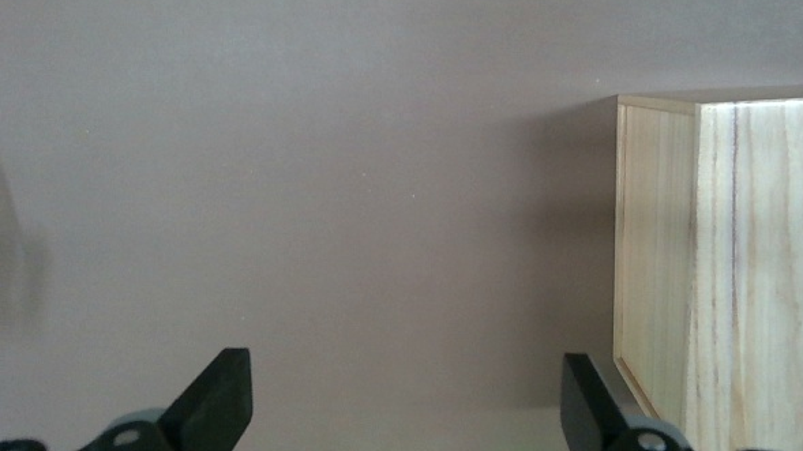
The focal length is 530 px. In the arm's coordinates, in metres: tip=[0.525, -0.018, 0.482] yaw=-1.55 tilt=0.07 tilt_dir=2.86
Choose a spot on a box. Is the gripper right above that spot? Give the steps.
Box: pixel (743, 226)
Spot straight below the gripper: (440, 173)
Gap right in the image ~ 0.256 m
Gap up in the image ~ -0.020 m
Image right, in the arm's axes = (cos(yaw), sin(yaw)) = (cos(-1.55), sin(-1.55)) = (0.021, -1.000)
Image up, in the arm's axes = (-sin(yaw), cos(yaw)) = (1.000, 0.021)
Move = gap right * image right + gap up * image up = 0.256 * (0.021, -1.000) + (-0.020) * (1.000, 0.021) = (-0.015, -0.256) m
Target = tip + move = (0.525, -0.018) + (-0.015, -0.256) = (0.510, -0.274) m
Distance to move = sqrt((-0.015)**2 + (-0.256)**2) = 0.256 m
Lined up (within 0.02 m)? 0.256 >= 0.02, so no
